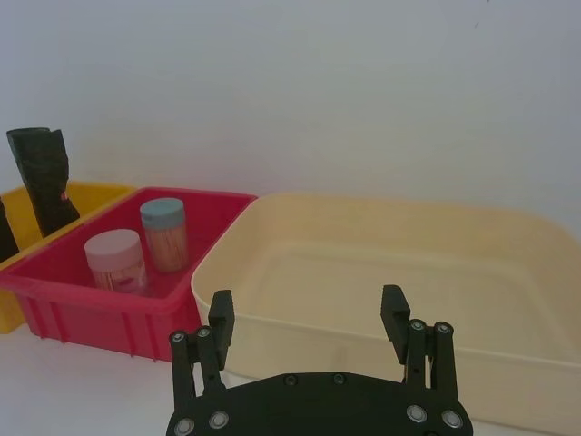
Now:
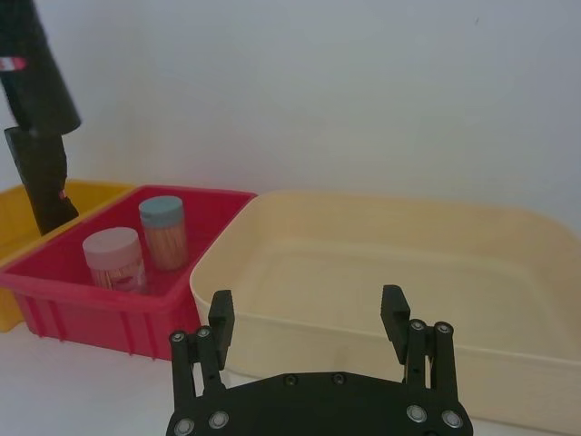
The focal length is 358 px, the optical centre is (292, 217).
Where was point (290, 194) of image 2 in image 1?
[290, 196]
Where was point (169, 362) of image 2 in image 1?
[169, 363]
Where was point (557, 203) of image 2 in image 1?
[557, 205]
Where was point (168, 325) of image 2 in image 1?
[169, 326]
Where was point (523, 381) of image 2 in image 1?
[522, 382]
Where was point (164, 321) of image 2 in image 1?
[165, 322]
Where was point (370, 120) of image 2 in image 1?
[370, 122]
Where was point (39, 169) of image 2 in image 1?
[41, 171]
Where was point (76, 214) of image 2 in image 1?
[77, 216]
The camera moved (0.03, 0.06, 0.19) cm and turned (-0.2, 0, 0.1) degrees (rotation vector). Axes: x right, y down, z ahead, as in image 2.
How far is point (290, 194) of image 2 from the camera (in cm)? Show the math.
Match in image 1: (290, 196)
Lens distortion: small
With the camera's turn undone = (290, 196) rotated by (0.2, 0, -0.1) degrees = (290, 195)
Disparity in y = 195 - 194 = 1 px, too small to triangulate
Depth by eye: about 47.9 cm
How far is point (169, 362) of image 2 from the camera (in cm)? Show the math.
Match in image 1: (169, 363)
Lens distortion: small
With the camera's turn undone = (169, 363) rotated by (0.2, 0, -0.1) degrees = (169, 362)
Disparity in x = 169 - 169 = 0 px, too small to triangulate
Depth by eye: about 33.1 cm
